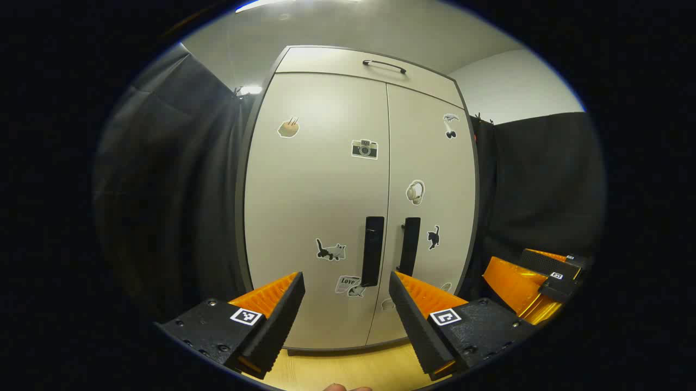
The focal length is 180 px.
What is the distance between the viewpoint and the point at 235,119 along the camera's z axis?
2.495 ft

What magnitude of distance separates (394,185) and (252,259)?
28.8 centimetres

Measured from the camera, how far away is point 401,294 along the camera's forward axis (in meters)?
0.107

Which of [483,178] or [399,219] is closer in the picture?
[399,219]

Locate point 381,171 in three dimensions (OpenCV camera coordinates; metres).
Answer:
(0.058, -0.053, 0.292)

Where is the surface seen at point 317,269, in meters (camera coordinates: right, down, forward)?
(-0.052, 0.141, 0.275)

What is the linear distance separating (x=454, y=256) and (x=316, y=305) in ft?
1.063

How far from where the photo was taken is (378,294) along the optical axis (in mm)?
298

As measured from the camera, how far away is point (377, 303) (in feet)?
0.982

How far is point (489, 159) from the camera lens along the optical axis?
2.235 ft

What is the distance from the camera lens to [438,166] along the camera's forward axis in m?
0.308

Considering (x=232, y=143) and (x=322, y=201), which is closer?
(x=322, y=201)

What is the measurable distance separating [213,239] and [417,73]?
108.8 centimetres

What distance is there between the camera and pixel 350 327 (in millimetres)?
293

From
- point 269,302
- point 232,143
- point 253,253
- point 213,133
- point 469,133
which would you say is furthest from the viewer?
point 232,143

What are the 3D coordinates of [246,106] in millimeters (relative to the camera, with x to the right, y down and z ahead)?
(-625, -644, 792)

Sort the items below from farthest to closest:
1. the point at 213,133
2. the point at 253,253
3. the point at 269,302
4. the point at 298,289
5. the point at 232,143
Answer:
1. the point at 232,143
2. the point at 213,133
3. the point at 253,253
4. the point at 298,289
5. the point at 269,302

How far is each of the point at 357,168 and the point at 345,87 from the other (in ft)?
0.637

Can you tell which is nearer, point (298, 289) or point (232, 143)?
point (298, 289)

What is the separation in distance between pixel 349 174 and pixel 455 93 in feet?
1.400

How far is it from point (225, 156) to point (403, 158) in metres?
0.877

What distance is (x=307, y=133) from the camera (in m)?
0.268

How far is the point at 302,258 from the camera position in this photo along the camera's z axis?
269 mm
